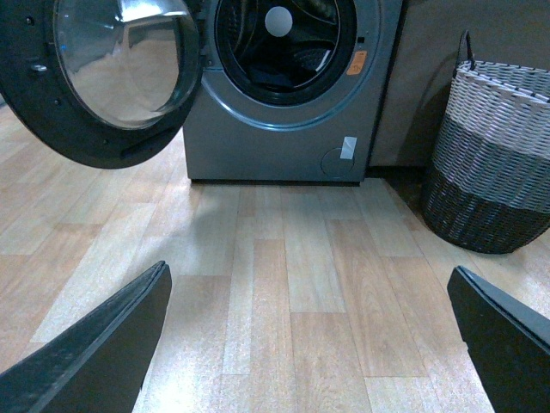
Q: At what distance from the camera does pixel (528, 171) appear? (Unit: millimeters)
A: Around 785 millimeters.
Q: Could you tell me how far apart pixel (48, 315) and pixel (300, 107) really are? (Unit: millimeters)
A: Around 818 millimeters.
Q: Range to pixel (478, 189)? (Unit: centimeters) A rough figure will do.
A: Around 88 centimeters.
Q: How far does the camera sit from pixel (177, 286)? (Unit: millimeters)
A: Around 794 millimeters.
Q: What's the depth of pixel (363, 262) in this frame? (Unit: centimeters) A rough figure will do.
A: Around 91 centimeters.
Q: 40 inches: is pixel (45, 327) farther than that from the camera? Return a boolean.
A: False
